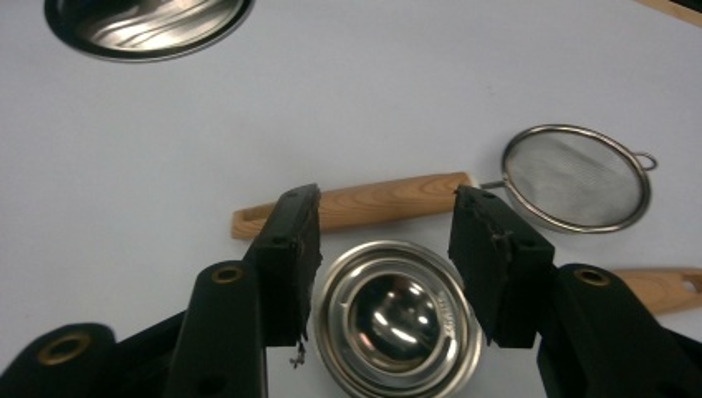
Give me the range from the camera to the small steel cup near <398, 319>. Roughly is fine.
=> 157 mm
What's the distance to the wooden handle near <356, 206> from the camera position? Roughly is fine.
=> 172 mm
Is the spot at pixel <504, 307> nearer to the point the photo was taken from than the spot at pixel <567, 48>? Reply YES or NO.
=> YES
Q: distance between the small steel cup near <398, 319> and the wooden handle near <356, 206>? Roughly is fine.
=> 54 mm
